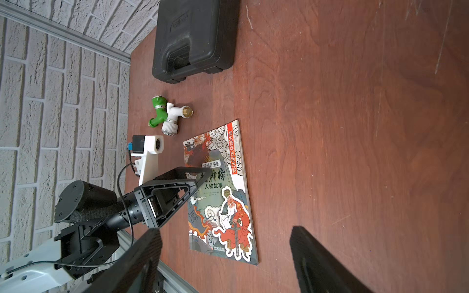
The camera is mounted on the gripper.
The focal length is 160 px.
Query: How far left or right should I steer the arm to line up with the white tap at (175, 117)?
Result: Left: 14.0 centimeters.
Query: How far laterally do the gripper fingers have to travel to be aligned with the illustrated book at (223, 203)?
Result: Left: 0.9 centimeters.
Query: After going 30 centimeters forward, am I still short of the illustrated book at (223, 203)? Answer yes or no.
Result: No.
Query: Is the white tap at (175, 117) beyond where the jaws end up after a 16 centimeters advance along their pointing direction? Answer yes or no.
Result: Yes.
